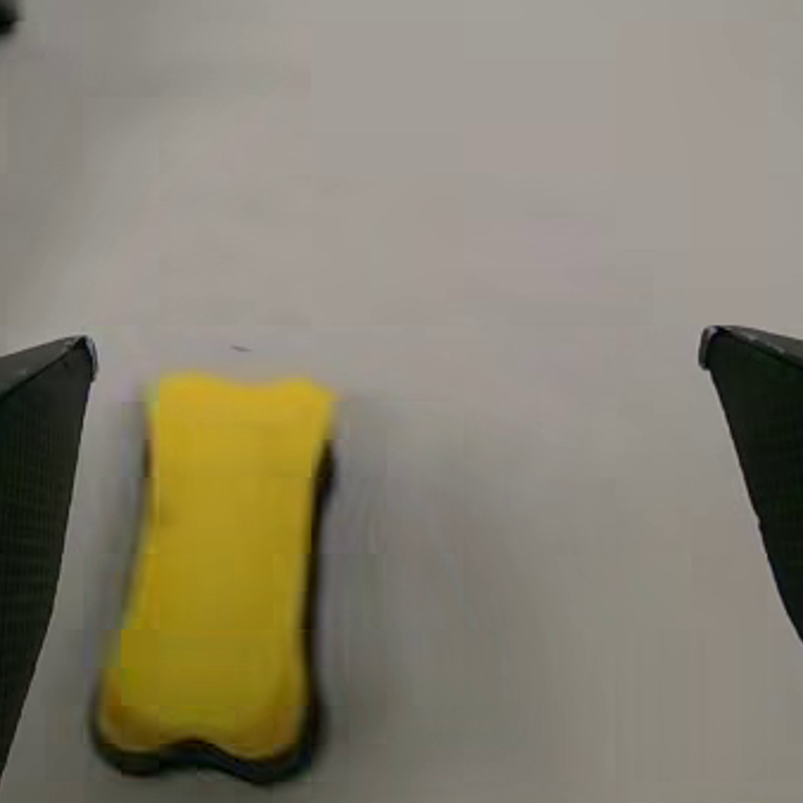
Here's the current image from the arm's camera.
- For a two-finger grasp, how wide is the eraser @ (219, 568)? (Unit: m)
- 0.032 m.
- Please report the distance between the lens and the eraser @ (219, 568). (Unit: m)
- 0.161 m.
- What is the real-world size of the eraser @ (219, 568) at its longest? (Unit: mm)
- 68 mm.
